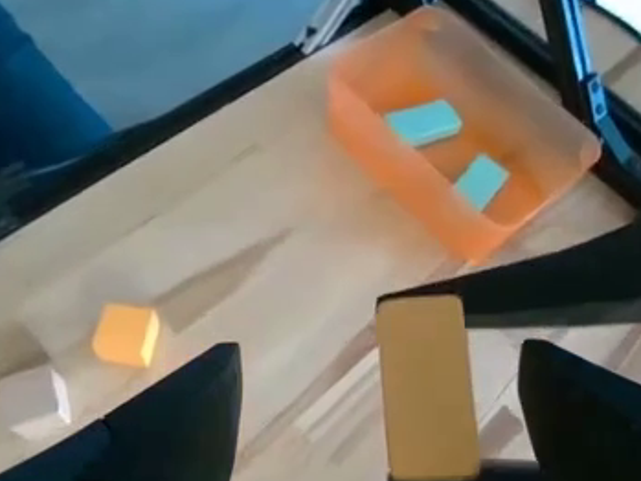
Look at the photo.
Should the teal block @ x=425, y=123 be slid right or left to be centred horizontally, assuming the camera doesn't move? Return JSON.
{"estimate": "left"}
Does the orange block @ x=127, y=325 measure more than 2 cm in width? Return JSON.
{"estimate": true}
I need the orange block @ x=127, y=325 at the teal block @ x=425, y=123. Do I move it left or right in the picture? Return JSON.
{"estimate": "right"}
